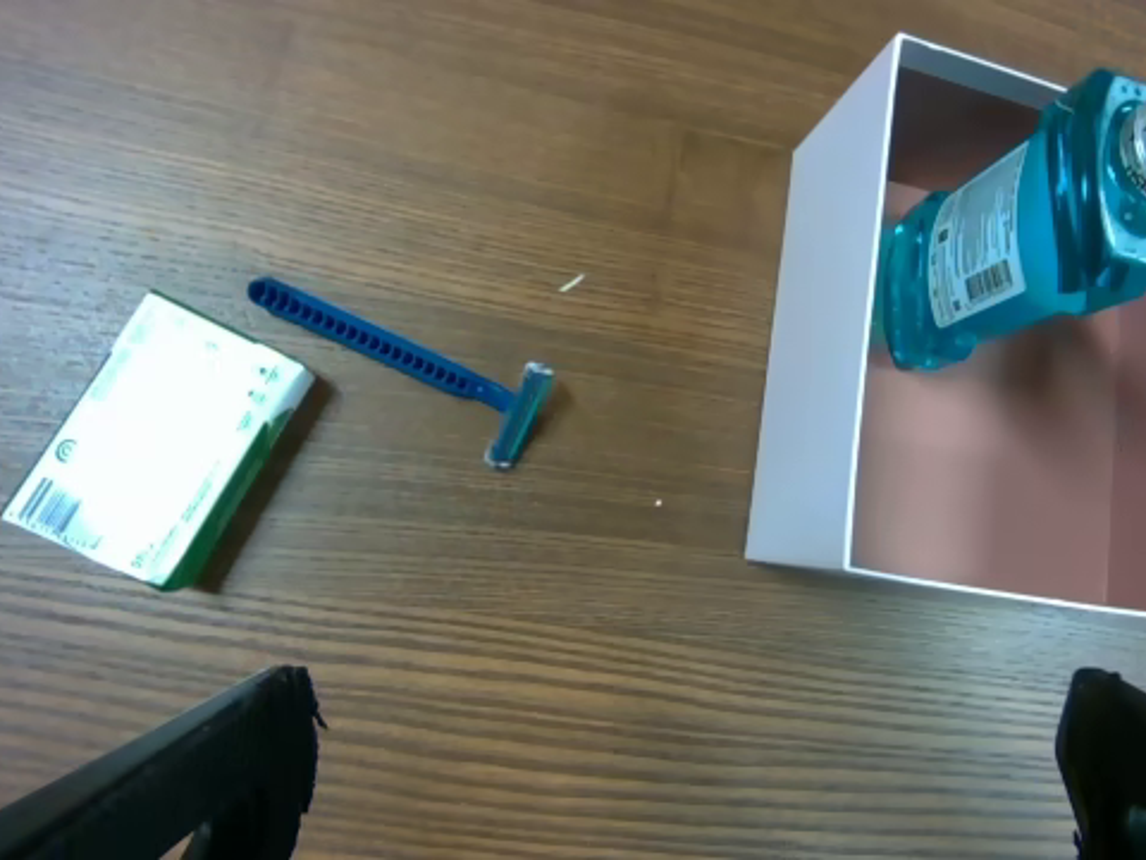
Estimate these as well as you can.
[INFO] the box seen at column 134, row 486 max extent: 3.3 inches
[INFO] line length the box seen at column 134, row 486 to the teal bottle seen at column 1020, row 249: 12.0 inches
